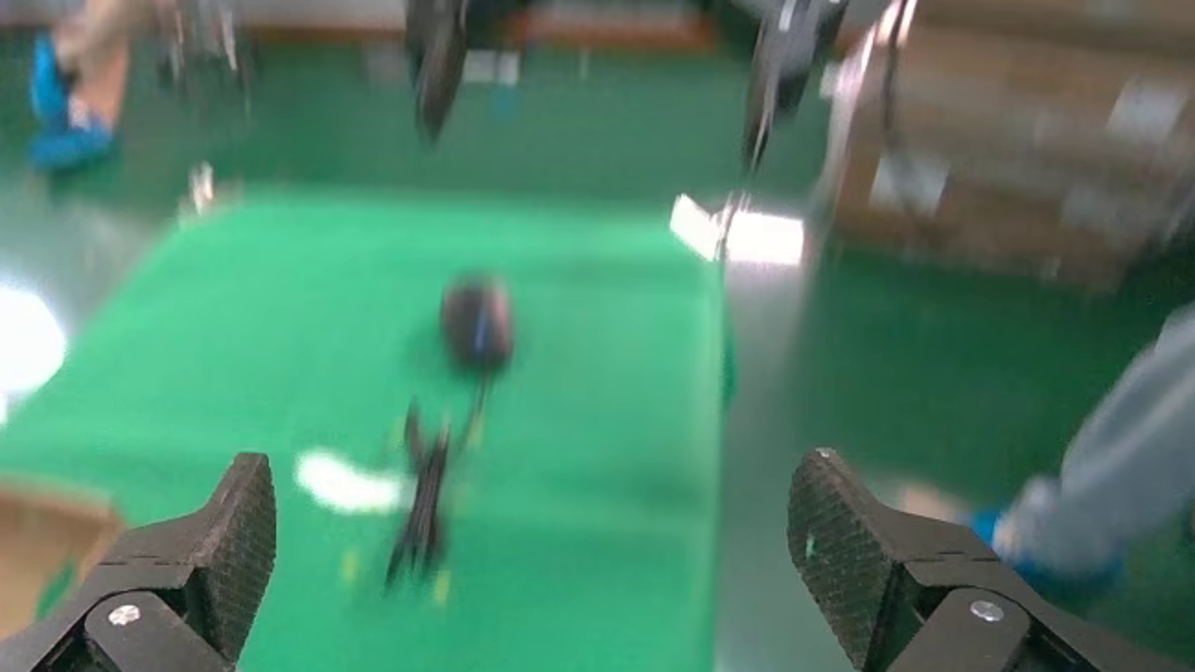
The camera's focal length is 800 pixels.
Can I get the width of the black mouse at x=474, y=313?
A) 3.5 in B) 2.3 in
B
